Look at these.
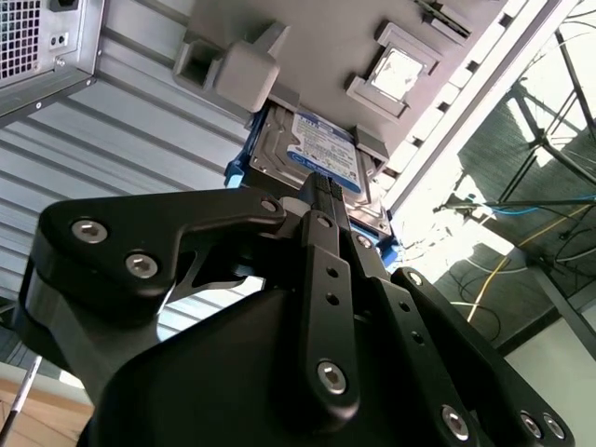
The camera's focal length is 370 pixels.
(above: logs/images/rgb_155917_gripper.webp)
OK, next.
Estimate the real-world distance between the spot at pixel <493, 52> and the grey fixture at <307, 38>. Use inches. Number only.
6.3
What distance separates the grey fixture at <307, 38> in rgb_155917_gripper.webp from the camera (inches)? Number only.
12.2
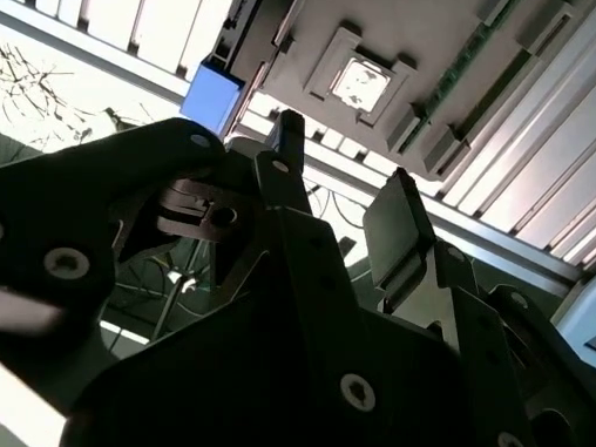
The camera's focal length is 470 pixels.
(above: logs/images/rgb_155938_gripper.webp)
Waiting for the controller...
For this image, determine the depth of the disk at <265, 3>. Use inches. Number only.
7.0
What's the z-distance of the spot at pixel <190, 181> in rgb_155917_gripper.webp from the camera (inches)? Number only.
15.8
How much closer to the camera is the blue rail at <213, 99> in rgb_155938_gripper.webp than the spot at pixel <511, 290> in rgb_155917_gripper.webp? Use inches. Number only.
52.1
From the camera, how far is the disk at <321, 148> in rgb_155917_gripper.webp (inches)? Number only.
11.1
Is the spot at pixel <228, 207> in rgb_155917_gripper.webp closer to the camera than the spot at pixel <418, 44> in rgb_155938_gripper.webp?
yes
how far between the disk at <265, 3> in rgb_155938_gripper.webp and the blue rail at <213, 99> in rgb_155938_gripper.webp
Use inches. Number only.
1.8
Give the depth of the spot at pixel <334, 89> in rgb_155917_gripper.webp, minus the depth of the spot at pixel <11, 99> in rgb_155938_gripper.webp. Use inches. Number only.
-38.5
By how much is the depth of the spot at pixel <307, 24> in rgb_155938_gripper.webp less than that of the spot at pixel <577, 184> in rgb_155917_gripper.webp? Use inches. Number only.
37.0
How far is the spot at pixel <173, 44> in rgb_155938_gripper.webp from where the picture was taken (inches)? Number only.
13.6
